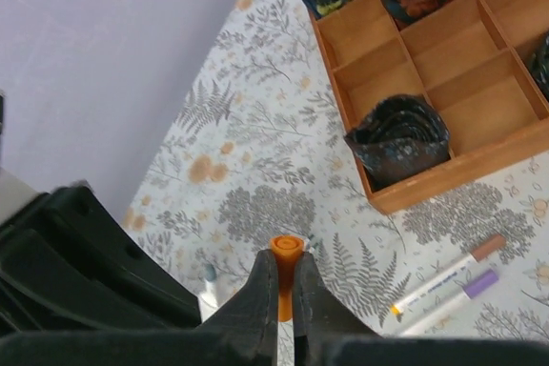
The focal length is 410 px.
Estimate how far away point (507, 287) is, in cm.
36.2
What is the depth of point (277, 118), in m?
0.570
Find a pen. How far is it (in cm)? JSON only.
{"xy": [496, 241], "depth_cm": 37.1}
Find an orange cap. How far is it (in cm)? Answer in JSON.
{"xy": [285, 245], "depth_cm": 13.8}
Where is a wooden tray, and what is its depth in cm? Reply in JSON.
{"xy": [451, 60], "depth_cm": 45.5}
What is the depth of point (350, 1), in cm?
50.4
